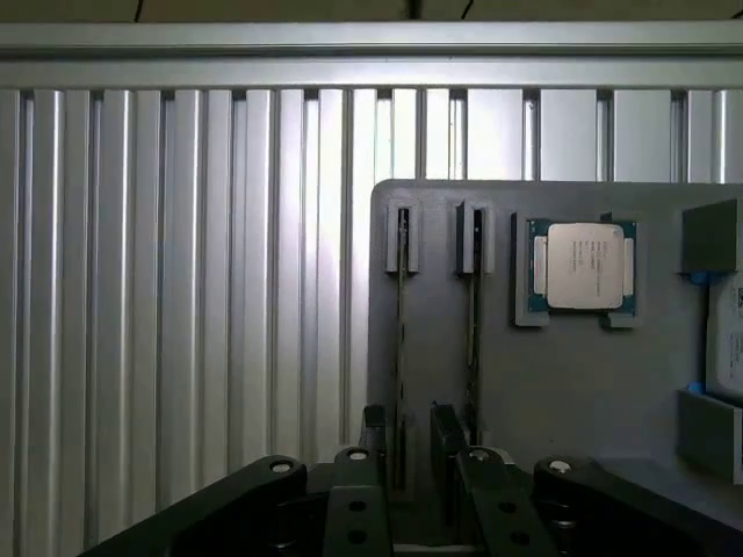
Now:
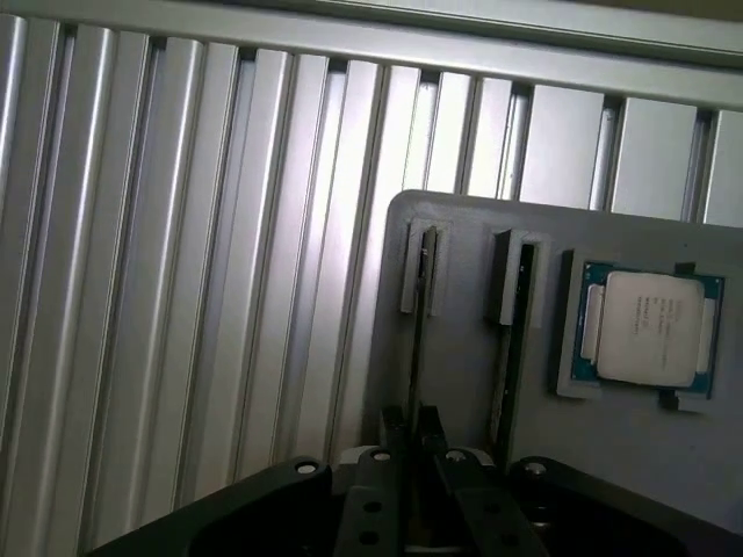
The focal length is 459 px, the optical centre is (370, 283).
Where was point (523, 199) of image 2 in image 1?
[470, 178]
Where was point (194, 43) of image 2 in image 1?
[196, 92]
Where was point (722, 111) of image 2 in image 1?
[616, 91]
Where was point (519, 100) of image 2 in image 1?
[458, 103]
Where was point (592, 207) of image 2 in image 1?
[526, 178]
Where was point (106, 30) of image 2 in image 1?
[125, 91]
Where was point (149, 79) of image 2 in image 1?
[163, 125]
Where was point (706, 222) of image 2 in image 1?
[616, 180]
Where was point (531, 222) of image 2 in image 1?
[480, 194]
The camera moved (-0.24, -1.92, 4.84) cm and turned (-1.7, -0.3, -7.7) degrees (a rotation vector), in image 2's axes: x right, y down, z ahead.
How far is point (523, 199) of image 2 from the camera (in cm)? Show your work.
Match in image 1: (470, 178)
Lens distortion: small
With the camera's turn undone = (470, 178) rotated by (1.7, 0.3, 7.7) degrees = (487, 178)
Disparity in x = 487 - 523 = -36 px
Pixels from centre = 487 - 370 = 117 px
Depth = (focal length * move right - pixels from centre * move ahead) / disparity = (459 * (-0.24) - 117 * 4.84) / (-36) = (-110.16 - 566.28) / (-36) = -676.44 / (-36) = 18.8 cm
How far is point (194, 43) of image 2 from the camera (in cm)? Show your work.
Match in image 1: (196, 92)
Lens distortion: small
With the camera's turn undone = (196, 92) rotated by (1.7, 0.3, 7.7) degrees = (225, 54)
Disparity in x = 225 - 194 = 31 px
Pixels from centre = 225 - 370 = -145 px
Depth = (focal length * move right - pixels from centre * move ahead) / disparity = (459 * (-0.24) - (-145) * 4.84) / 31 = (-110.16 - (-701.8)) / 31 = 591.64 / 31 = 19.1 cm
